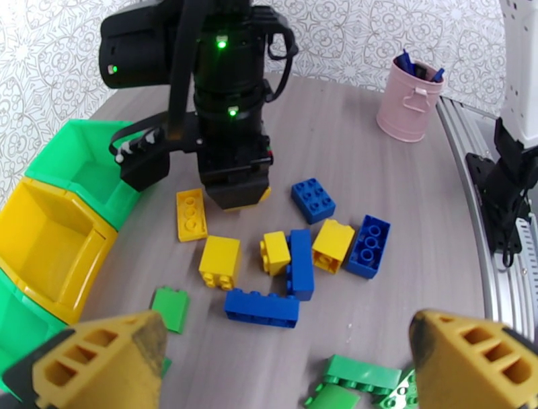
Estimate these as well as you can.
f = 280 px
Prompt: If you convert top-origin pixel y to y-up coordinates using y' = height - y, which has the larger y', the pink cup or the green lego at pixel 352,374?
A) the pink cup B) the green lego
Response: A

Prompt: If a curtain were drawn across the photo starting from the left edge, would the green lego at pixel 352,374 be hidden before the centre is?
A) no B) yes
Response: A

Prompt: If each half of the frame held a separate inventory, which half's inventory, left or right, would contain the yellow bin at pixel 56,243?
A) right B) left
Response: B

Prompt: Would the centre of the photo get closer to the pink cup if the pink cup were nudged slightly leftward?
A) no B) yes
Response: B

Prompt: In a depth map where nearer surfaces are rendered brighter, which of the pink cup or the green brick at pixel 331,397 would appear brighter?
A) the pink cup B) the green brick
Response: B

